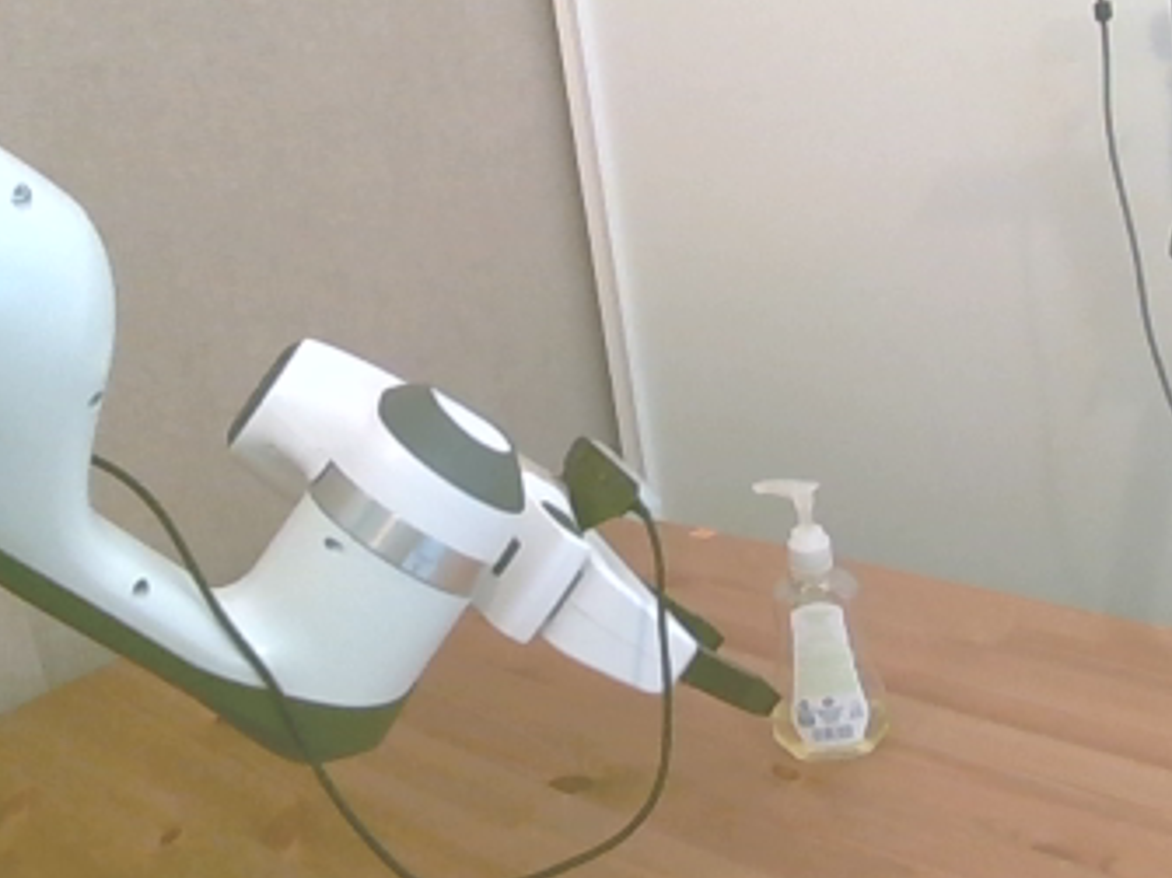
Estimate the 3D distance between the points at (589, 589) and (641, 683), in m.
0.059
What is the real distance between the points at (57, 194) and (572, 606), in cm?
33.1
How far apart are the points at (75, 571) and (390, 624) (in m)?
0.141
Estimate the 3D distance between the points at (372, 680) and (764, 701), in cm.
27.0
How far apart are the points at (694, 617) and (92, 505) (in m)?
0.433
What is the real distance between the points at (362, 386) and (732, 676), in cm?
27.5
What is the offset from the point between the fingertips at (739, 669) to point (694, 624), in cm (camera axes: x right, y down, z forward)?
-2.8, -2.3, 2.8
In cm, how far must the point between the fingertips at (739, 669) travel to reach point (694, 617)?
4.7
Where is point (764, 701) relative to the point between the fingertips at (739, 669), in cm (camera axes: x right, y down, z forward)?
1.3, 0.7, -4.6
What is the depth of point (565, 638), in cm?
72.2
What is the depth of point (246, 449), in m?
0.703
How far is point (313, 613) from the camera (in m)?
0.631
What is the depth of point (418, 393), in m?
0.671
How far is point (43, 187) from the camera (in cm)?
51.6
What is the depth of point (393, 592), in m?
0.635
